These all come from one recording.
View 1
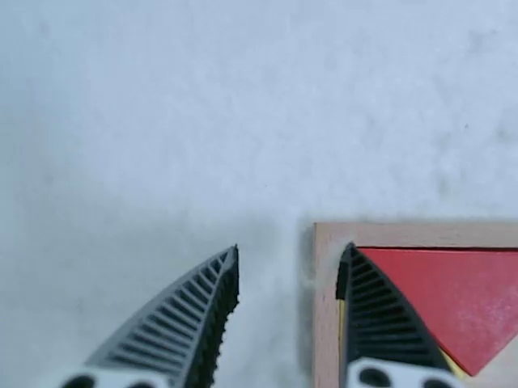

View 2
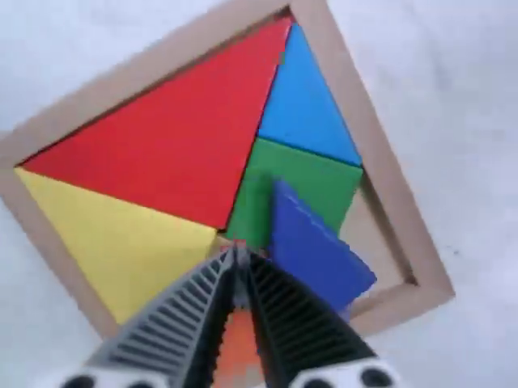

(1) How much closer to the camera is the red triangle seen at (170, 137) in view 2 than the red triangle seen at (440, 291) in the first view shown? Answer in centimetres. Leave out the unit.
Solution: 3.1
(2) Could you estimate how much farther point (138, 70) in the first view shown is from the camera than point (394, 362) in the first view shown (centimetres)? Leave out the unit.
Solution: 7.9
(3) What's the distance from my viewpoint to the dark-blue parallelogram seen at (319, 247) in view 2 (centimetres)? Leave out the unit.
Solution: 10.8
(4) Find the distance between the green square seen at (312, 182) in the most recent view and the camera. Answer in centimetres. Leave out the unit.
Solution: 11.2
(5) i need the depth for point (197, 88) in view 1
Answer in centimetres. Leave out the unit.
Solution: 16.1
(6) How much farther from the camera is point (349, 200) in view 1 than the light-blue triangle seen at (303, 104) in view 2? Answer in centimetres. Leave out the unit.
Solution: 4.7
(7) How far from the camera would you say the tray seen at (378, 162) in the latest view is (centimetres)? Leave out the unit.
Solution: 11.2
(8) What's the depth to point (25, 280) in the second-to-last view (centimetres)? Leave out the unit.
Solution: 15.6
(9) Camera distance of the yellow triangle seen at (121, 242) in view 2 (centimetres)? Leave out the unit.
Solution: 12.0
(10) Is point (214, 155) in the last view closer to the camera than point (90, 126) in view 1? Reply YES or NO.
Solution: YES.
